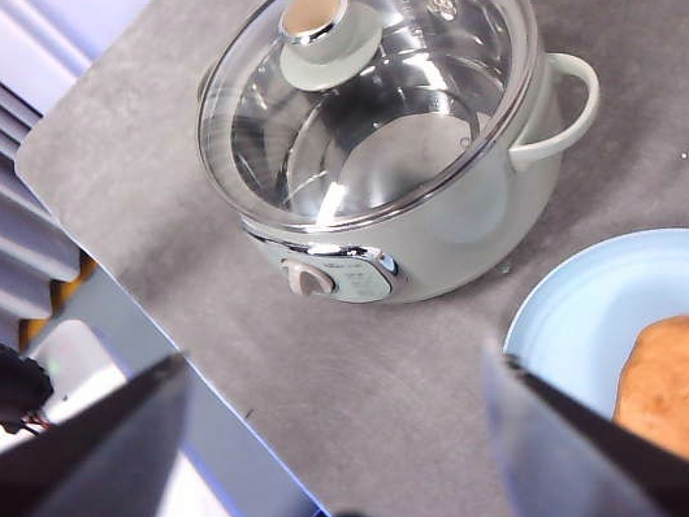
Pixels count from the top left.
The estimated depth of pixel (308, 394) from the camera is 452 mm.
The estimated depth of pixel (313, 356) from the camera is 464 mm.
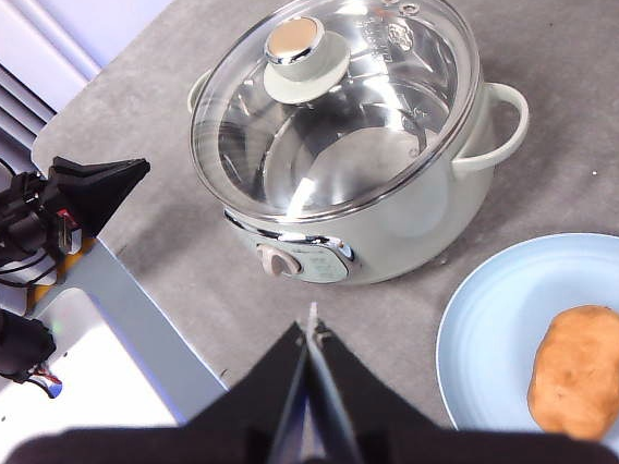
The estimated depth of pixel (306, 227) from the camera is 357 mm.
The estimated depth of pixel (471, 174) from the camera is 362 mm.
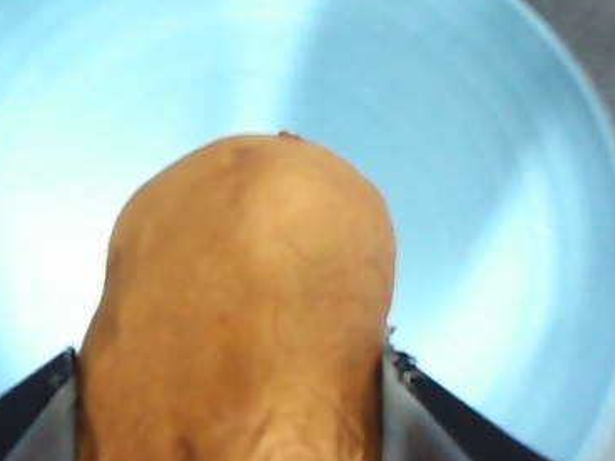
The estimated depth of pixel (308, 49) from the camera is 204 mm.
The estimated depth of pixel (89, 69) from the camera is 199 mm.
